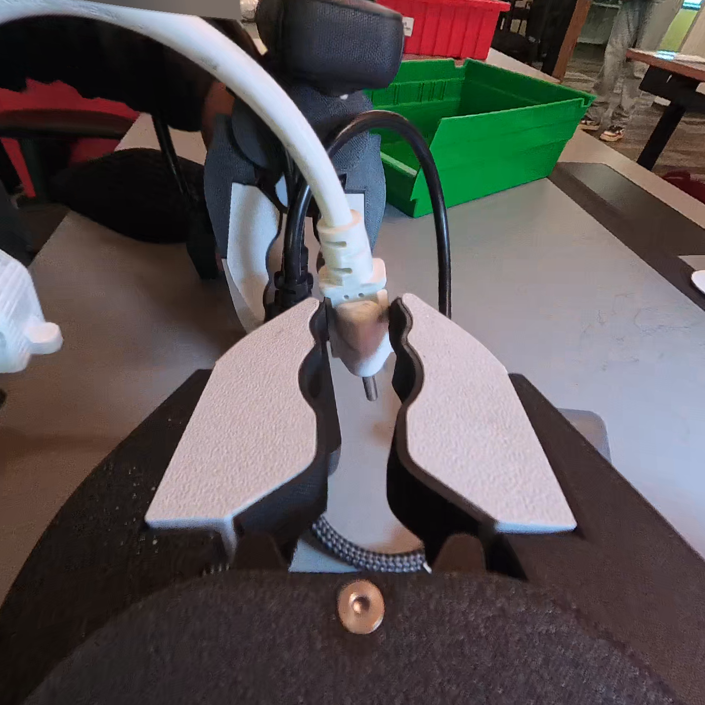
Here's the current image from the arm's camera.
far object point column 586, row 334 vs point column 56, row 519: Point column 586, row 334.
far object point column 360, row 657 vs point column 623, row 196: Point column 623, row 196.
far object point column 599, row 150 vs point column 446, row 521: Point column 599, row 150.
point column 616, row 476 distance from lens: 7 centimeters.
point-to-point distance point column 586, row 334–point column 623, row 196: 33 centimeters.
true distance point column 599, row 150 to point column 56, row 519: 82 centimeters.
